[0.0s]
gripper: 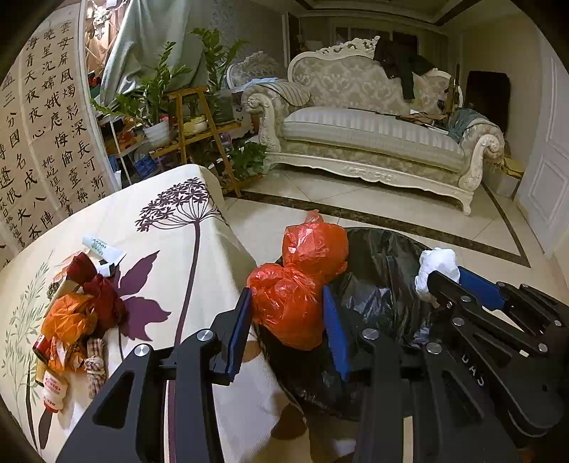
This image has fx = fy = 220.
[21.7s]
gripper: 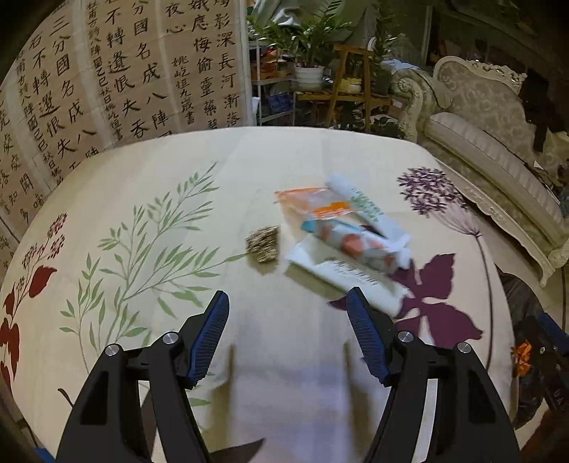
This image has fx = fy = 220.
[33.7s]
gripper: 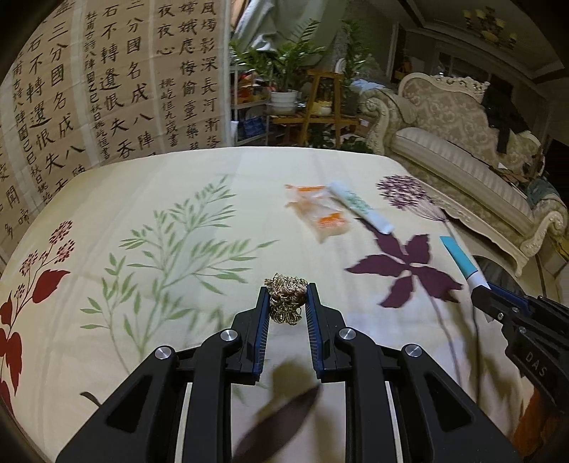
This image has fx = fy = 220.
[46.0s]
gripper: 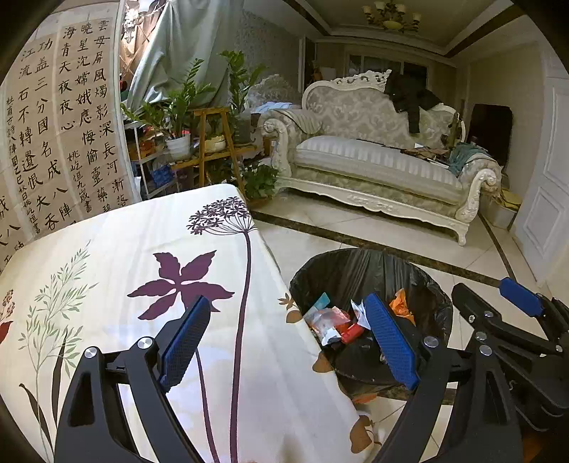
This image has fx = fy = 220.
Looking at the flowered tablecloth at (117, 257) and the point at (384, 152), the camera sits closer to the flowered tablecloth at (117, 257).
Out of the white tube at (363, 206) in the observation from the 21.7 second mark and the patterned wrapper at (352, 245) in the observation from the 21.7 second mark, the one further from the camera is the white tube.
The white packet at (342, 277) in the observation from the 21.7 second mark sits 5.8in from the camera.
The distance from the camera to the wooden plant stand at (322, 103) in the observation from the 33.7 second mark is 41.1in.
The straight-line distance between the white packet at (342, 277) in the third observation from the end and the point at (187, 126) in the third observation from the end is 35.3in.
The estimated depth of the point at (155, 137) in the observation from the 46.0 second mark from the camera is 46.6in.
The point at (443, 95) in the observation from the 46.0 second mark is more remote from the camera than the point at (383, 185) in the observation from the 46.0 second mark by 73.7in.
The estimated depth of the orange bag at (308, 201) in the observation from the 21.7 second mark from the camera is 8.0in.
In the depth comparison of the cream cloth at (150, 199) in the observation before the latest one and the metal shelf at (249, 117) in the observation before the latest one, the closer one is the cream cloth.
